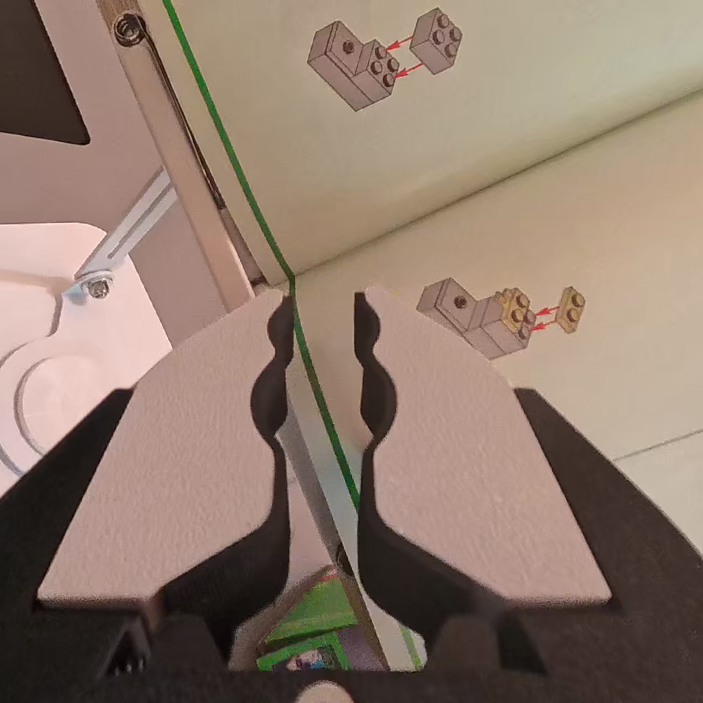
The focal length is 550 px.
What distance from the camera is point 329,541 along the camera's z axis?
17.4 centimetres

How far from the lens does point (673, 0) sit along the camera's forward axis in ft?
0.523

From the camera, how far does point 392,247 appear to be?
0.581ft

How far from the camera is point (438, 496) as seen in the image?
0.077m

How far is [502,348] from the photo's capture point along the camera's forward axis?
6.39 inches

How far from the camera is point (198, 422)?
0.087m

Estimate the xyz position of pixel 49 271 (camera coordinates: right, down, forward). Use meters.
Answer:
(-0.176, -0.047, 0.310)

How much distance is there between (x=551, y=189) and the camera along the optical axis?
172 millimetres

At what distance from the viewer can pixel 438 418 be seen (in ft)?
0.295

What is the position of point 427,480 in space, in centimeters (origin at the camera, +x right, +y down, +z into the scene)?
(1.1, 1.8, 7.9)

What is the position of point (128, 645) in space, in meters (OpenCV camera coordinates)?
(-0.025, 0.032, 0.061)

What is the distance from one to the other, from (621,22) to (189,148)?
5.33 inches

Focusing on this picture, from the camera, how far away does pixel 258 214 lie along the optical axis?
170 mm
